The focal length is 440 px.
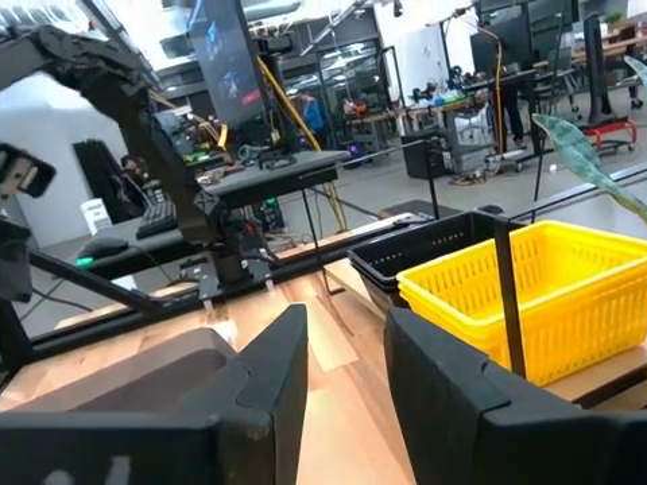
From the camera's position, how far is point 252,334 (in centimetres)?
58.7

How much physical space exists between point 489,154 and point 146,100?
351.7 cm

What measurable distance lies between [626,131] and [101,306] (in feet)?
14.337

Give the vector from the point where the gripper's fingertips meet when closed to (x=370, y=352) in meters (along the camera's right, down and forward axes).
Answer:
(0.043, 0.101, 0.370)

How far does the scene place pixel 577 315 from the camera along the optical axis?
0.922 feet

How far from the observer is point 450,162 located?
3.723m

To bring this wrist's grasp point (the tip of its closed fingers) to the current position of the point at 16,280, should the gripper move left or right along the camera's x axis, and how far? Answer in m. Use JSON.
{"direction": "left", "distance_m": 0.234}

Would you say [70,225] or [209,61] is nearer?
[209,61]

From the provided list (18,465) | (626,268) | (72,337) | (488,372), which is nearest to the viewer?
(18,465)

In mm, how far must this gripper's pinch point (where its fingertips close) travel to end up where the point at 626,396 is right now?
274

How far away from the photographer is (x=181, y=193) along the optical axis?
0.651 m

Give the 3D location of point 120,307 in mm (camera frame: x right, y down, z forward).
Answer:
(-359, 116, 758)

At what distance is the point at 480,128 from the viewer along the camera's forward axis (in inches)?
143.06

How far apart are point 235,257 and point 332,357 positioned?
0.999 ft

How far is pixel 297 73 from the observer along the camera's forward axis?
4.099 m

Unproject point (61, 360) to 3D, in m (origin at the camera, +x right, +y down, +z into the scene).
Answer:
(-0.401, 0.180, 0.650)

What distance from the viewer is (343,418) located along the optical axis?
1.274 feet

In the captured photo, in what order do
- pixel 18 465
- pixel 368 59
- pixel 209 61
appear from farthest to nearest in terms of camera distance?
1. pixel 368 59
2. pixel 209 61
3. pixel 18 465

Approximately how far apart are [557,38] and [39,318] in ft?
13.562

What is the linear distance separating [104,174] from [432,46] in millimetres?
3046

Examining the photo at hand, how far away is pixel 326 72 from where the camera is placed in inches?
163.12

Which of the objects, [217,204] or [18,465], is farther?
[217,204]

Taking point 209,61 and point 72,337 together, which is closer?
point 72,337

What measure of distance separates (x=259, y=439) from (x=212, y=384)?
2.1 centimetres

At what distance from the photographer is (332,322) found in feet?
1.857

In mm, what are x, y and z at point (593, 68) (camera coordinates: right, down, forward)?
(2173, -1405, 3565)

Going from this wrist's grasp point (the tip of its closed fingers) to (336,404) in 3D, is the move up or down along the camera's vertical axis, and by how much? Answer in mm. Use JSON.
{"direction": "down", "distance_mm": 132}
